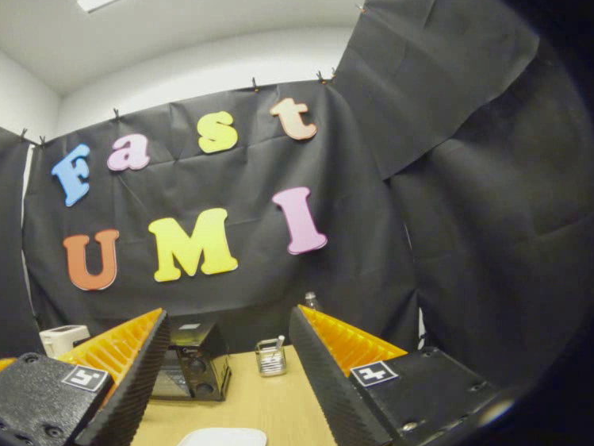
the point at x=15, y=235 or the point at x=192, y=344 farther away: the point at x=15, y=235
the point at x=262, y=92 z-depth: 1.323 m
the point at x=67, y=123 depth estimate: 1.510 m
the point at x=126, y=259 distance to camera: 0.917 m
